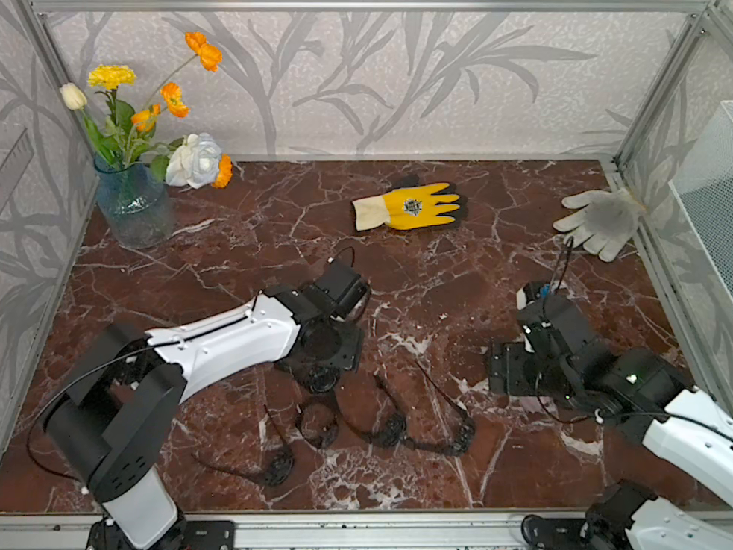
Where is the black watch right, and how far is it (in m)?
(461, 445), 0.803 m
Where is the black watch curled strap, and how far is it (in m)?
(320, 421), 0.868 m
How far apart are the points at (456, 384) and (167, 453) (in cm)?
46.9
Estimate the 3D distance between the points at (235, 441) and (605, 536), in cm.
51.6
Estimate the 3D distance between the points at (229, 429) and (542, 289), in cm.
52.0
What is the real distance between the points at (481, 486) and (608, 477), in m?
0.191
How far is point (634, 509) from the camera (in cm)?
64.7
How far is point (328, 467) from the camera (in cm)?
82.5
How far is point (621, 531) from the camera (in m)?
0.635
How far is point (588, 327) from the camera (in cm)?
59.8
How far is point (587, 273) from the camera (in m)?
1.049
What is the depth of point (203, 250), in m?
1.079
